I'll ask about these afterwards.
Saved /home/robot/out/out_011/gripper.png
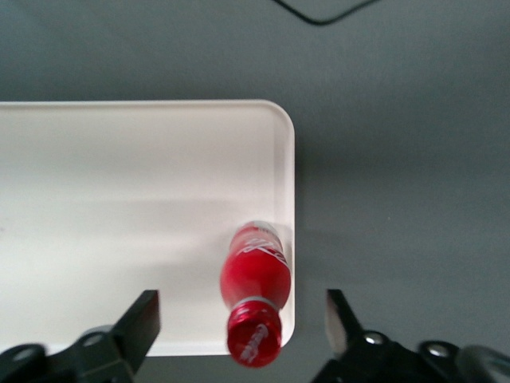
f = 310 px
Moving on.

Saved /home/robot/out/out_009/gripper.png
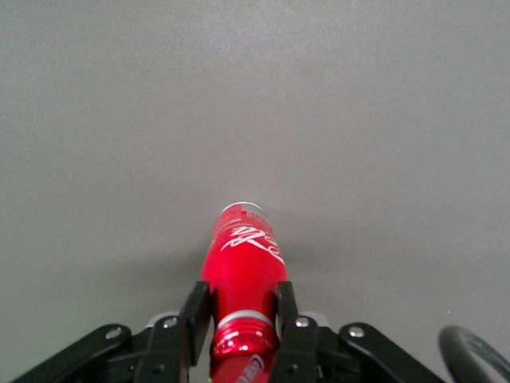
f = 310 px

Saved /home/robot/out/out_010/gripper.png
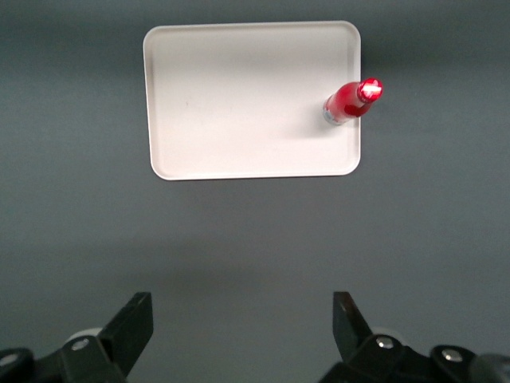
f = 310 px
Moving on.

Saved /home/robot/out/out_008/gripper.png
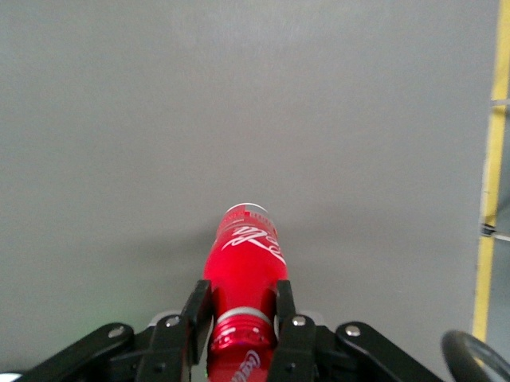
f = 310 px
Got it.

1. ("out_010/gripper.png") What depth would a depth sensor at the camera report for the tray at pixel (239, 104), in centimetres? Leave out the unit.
54.9
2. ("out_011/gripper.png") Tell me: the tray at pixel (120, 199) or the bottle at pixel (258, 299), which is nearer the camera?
bottle
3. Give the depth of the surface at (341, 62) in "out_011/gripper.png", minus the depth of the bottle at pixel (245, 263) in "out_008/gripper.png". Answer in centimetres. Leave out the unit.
15.7
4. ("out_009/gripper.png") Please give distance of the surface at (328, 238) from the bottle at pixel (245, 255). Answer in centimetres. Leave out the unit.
16.1
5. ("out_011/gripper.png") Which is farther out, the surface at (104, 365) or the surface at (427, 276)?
surface at (427, 276)
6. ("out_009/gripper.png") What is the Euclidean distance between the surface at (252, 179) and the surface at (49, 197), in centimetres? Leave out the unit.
18.4
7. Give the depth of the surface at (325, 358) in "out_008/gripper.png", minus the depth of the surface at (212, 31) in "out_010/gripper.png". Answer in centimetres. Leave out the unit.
-43.7
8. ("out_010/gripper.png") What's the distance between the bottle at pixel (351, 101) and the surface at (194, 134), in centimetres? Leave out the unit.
28.1
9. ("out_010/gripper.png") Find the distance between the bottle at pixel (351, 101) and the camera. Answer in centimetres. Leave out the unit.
40.8
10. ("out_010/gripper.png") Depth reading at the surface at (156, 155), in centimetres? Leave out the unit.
56.0
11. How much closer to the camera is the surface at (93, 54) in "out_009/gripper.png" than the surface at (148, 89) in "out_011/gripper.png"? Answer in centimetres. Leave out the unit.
5.4
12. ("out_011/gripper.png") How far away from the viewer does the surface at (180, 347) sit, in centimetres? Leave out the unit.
33.2
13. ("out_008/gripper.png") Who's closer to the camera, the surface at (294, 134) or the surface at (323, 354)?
surface at (323, 354)
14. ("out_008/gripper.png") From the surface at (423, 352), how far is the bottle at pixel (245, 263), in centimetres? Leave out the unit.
44.8
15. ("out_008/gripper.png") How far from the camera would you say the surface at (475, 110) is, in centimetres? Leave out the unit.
37.6
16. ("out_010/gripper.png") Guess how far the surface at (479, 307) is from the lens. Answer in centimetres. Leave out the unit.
60.1
